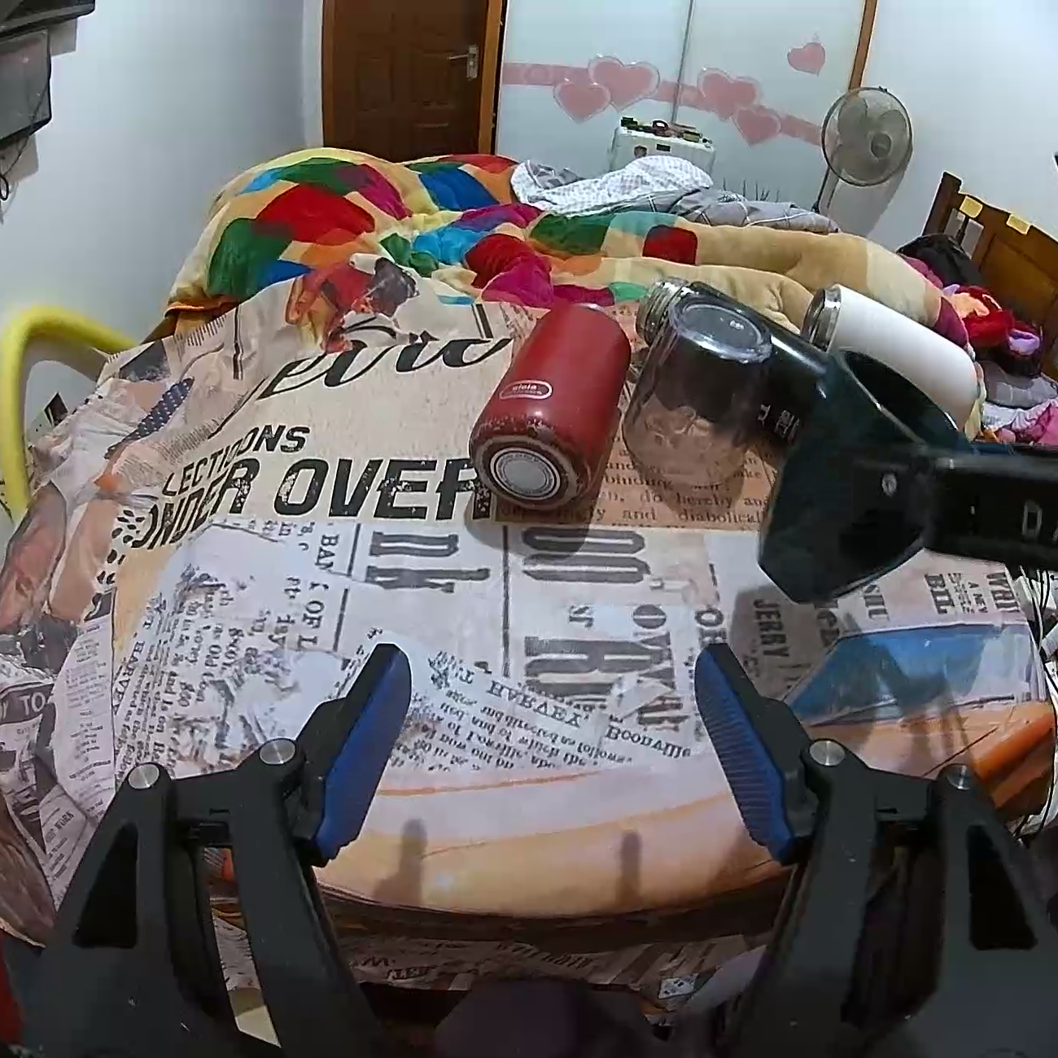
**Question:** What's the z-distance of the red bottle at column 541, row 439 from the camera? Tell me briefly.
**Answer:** The range from the camera to the red bottle at column 541, row 439 is 20cm.

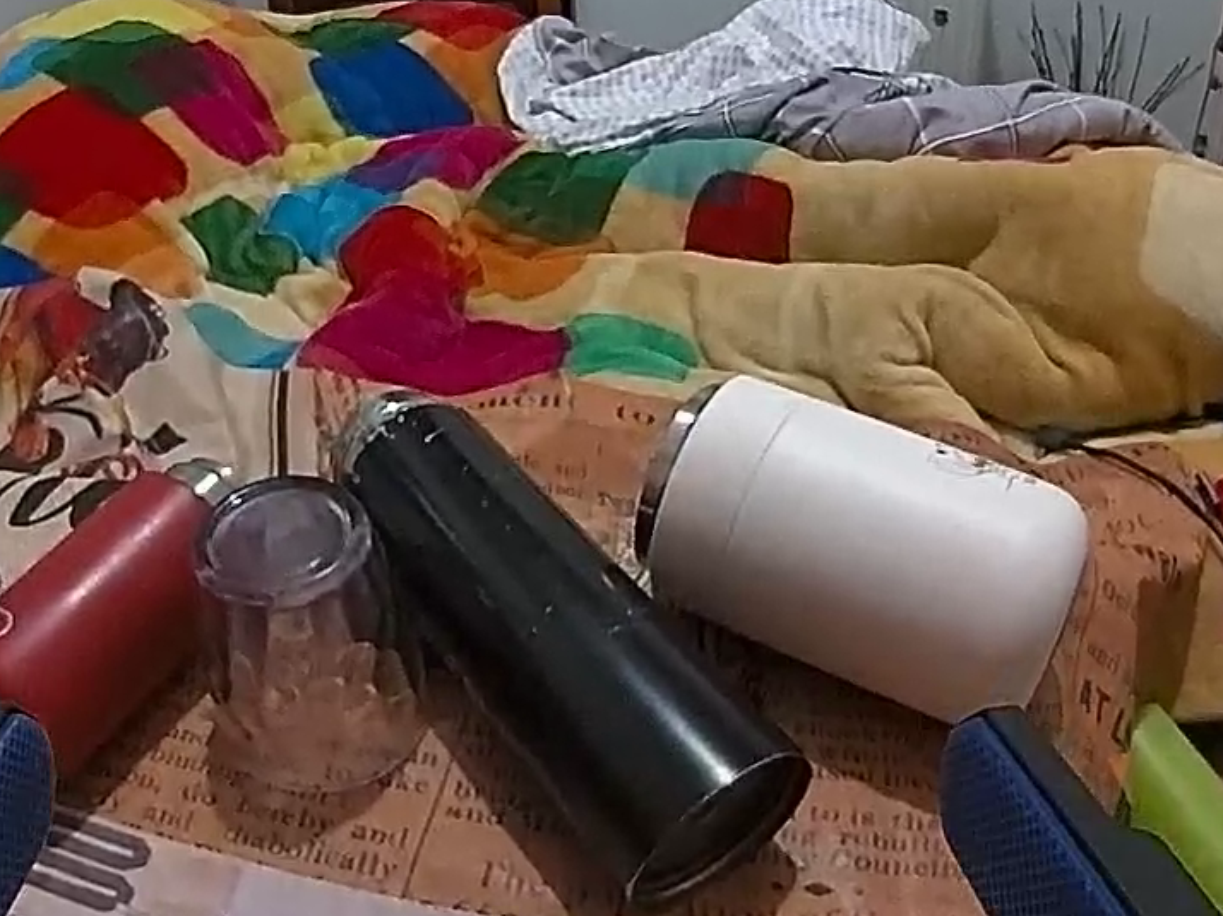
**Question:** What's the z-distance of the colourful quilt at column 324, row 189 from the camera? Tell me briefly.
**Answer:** The range from the camera to the colourful quilt at column 324, row 189 is 93cm.

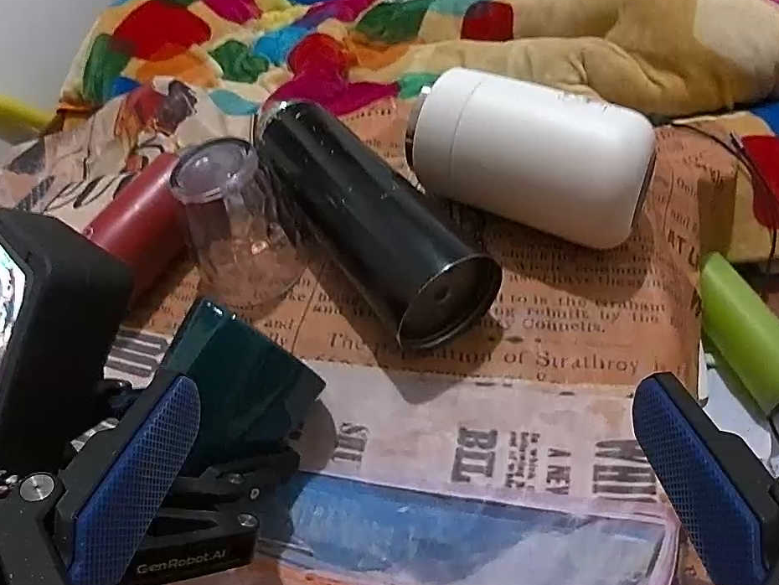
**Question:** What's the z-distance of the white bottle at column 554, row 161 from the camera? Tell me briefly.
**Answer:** The range from the camera to the white bottle at column 554, row 161 is 26cm.

